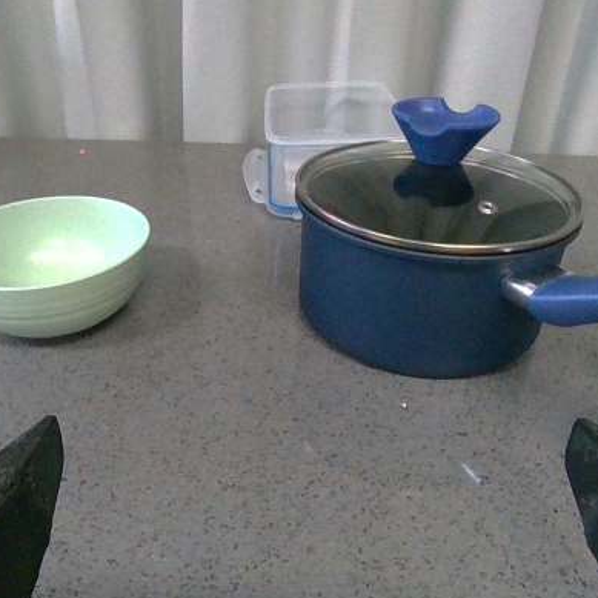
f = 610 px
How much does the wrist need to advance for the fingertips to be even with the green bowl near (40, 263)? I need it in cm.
About 31.0 centimetres

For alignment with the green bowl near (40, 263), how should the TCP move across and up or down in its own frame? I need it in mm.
Left: 159 millimetres, then down: 127 millimetres

